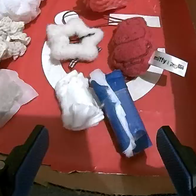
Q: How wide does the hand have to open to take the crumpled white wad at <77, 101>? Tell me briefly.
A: The crumpled white wad at <77, 101>: about 0.030 m.
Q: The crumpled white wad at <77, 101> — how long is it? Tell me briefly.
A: Approximately 0.050 m.
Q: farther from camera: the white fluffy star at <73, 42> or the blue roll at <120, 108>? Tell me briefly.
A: The white fluffy star is farther.
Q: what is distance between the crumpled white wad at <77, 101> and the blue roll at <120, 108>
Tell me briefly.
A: It's about 0.036 m.
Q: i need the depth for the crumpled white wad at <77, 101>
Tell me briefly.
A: Looks like 0.150 m.
